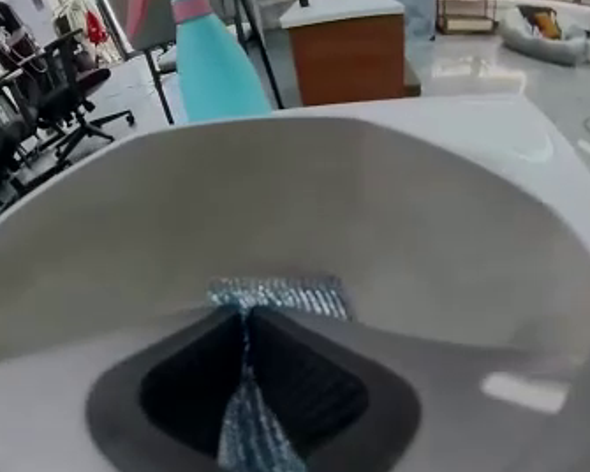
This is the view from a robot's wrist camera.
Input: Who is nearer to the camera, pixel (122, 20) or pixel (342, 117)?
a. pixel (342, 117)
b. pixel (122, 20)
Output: a
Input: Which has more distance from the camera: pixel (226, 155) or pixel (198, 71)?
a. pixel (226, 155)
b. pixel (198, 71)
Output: b
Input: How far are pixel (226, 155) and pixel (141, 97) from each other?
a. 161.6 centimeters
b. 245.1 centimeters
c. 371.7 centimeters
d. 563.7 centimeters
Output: b
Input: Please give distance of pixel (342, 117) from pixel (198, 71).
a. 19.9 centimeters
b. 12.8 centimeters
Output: b
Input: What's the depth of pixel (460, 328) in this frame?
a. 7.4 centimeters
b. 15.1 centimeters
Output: b
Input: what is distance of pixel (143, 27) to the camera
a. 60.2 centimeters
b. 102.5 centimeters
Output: a
